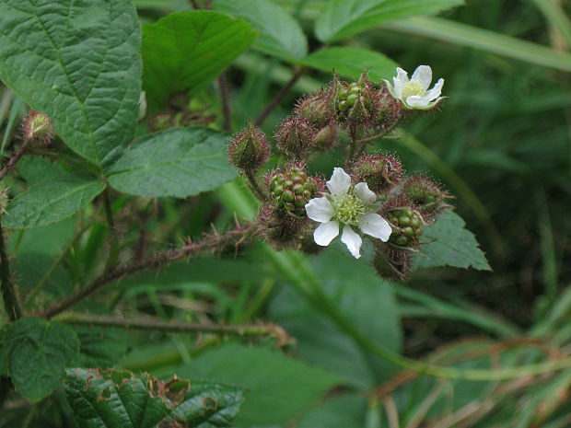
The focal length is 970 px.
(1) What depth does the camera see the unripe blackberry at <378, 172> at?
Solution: I'd say 9.0 inches.
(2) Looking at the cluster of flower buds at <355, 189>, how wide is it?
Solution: 1.7 inches or so.
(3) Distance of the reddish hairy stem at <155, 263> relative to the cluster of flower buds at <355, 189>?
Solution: Around 2.4 inches, point to point.
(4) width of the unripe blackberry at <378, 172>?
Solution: 0.5 inches or so.
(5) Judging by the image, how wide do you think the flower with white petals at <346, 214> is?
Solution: Around 0.7 inches, I'd say.
